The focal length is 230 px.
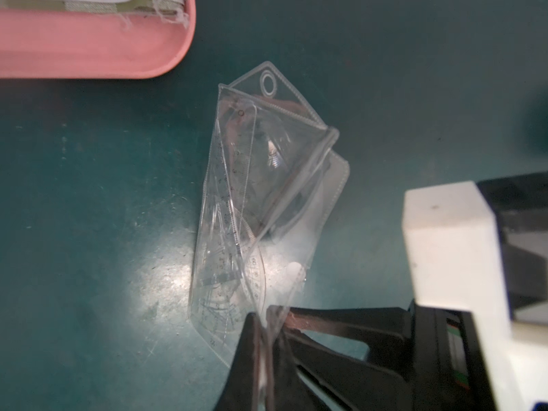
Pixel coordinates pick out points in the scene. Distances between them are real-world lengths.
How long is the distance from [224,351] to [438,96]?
0.286 m

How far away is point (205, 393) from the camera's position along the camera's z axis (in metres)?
0.213

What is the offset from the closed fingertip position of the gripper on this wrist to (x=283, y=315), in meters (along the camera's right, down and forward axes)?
(0.010, 0.001, 0.016)

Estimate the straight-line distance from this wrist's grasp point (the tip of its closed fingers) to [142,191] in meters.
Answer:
0.110

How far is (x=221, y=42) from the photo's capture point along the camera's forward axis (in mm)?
140

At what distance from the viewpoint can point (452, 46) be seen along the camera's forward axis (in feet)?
0.690

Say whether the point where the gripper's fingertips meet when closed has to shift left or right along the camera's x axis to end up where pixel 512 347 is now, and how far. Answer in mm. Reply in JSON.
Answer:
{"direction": "right", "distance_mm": 66}

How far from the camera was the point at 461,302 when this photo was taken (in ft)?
0.235

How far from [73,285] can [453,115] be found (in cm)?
34.6

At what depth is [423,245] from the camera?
0.073m

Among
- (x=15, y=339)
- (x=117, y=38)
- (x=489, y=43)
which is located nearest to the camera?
(x=117, y=38)

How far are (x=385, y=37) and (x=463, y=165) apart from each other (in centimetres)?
16.1

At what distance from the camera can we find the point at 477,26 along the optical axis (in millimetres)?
215

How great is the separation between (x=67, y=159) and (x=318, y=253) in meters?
0.196

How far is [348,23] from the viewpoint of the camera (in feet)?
0.551

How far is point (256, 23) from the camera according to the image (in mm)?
145

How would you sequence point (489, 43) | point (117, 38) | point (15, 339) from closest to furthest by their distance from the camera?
point (117, 38)
point (15, 339)
point (489, 43)

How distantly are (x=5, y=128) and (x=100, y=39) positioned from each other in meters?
0.067

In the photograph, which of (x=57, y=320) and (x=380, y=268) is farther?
(x=380, y=268)

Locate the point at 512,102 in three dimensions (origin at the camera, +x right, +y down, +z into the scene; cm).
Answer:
(25.4, -10.4, 26.1)

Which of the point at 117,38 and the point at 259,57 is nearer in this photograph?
the point at 117,38

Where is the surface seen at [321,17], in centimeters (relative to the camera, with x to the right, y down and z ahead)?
(3.3, -12.2, 16.0)

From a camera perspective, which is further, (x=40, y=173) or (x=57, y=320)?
(x=57, y=320)

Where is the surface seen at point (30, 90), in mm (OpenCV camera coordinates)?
(-129, -57, 111)

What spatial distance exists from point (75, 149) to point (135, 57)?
60 mm

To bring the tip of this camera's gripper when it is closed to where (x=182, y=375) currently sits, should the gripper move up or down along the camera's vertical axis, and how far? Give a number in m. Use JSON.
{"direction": "down", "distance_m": 0.090}

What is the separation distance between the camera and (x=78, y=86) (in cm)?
11.9
